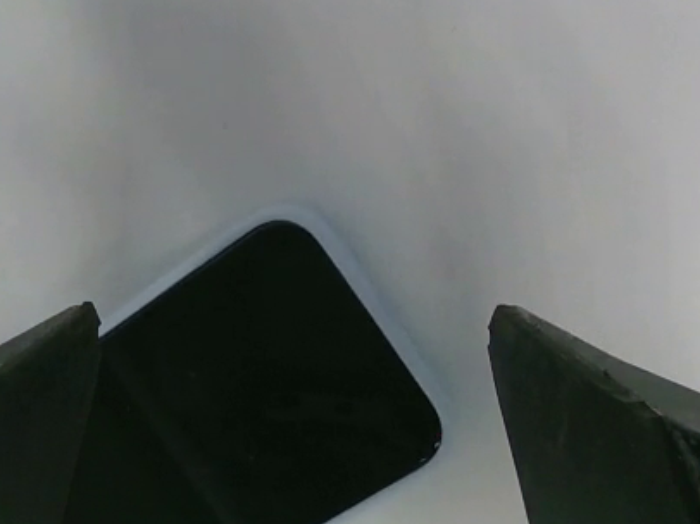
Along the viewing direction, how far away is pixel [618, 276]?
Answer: 16.7 cm
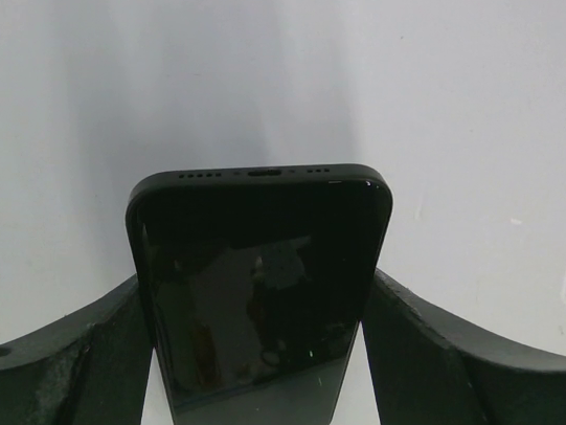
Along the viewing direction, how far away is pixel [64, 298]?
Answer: 19.1 cm
